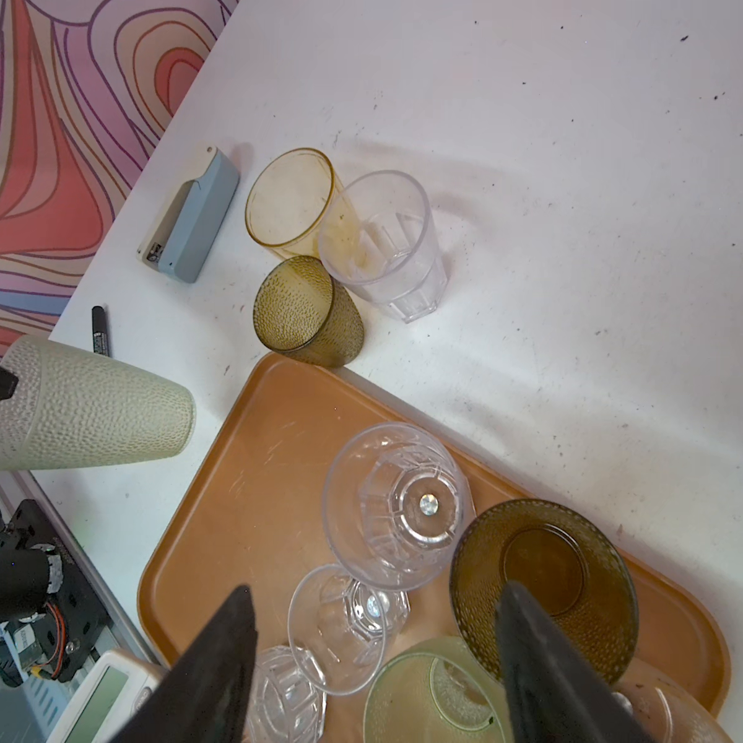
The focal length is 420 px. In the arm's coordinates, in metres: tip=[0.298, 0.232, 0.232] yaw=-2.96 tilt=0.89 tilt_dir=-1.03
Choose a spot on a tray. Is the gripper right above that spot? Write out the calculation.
Tray: pixel (246, 524)
Going straight down, the gripper lands at: (464, 567)
Gap right in the picture ≈ -0.207 m
Gap up in the picture ≈ 0.020 m
Picture right, in the arm's axes = (cos(yaw), sin(yaw)) = (cos(-2.96), sin(-2.96)) = (-0.984, -0.181)
Picture up, in the arm's axes = (-sin(yaw), cos(yaw)) = (0.181, -0.984)
Move = gap right * picture right + gap up * picture up = -0.207 * (-0.984, -0.181) + 0.020 * (0.181, -0.984) = (0.207, 0.018) m
Target = tip + move = (0.298, 0.232) + (0.207, 0.018) = (0.505, 0.250) m
Distance to move = sqrt(0.207^2 + 0.018^2) = 0.208 m
Lined up (within 0.02 m)? 0.208 >= 0.02, so no
